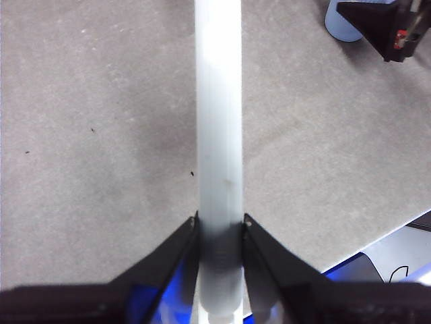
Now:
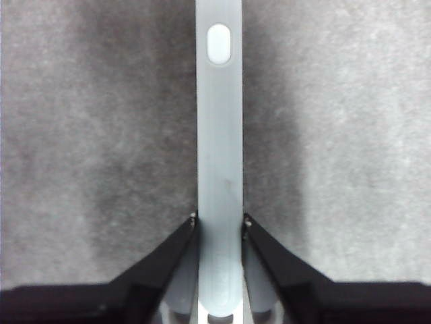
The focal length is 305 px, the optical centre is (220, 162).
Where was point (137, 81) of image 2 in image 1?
[179, 78]
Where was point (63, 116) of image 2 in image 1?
[158, 96]
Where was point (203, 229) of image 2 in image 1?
moved
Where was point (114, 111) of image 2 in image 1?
[174, 89]
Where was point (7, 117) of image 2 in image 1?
[139, 102]
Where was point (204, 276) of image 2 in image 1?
moved
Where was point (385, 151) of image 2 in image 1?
[279, 74]
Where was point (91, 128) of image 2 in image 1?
[168, 97]
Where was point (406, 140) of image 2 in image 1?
[286, 68]
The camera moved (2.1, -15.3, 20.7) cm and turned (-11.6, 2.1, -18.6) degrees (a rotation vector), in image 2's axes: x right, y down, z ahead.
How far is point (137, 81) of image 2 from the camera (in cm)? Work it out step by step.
In image 1: (179, 78)
Lens distortion: small
With the camera's turn undone = (179, 78) rotated by (11.6, -2.1, 18.6) degrees = (206, -5)
Shift in y = -5 - 81 = -86 px
Pixels from centre = -5 - 162 = -167 px
Depth = (focal length * move down - pixels from centre * move ahead) / shift = (305 * (-15.3) - (-167) * 20.7) / (-86) = (-4666.5 - (-3456.9)) / (-86) = -1209.6 / (-86) = 14.1 cm
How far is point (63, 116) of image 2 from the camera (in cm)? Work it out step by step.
In image 1: (158, 96)
Lens distortion: small
With the camera's turn undone = (158, 96) rotated by (11.6, -2.1, 18.6) degrees = (178, 8)
Shift in x = 178 - 63 = 115 px
Pixels from centre = 178 - 220 = -42 px
Depth = (focal length * move right - pixels from centre * move ahead) / shift = (305 * 2.1 - (-42) * 20.7) / 115 = (640.5 - (-869.4)) / 115 = 1509.9 / 115 = 13.1 cm
